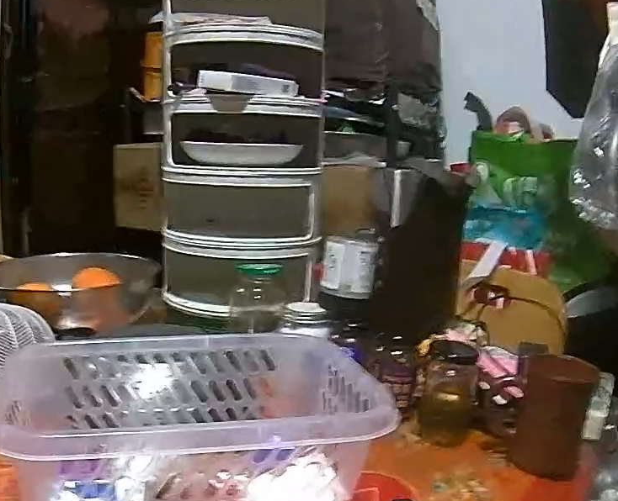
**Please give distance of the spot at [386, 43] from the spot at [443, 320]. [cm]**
Approximately 67.7 centimetres

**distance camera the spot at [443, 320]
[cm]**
Approximately 85.9 centimetres

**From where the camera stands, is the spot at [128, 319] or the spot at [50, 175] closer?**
The spot at [128, 319]

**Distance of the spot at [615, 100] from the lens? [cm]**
Approximately 70.0 centimetres

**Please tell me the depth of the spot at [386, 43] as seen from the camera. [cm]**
Approximately 127.7 centimetres

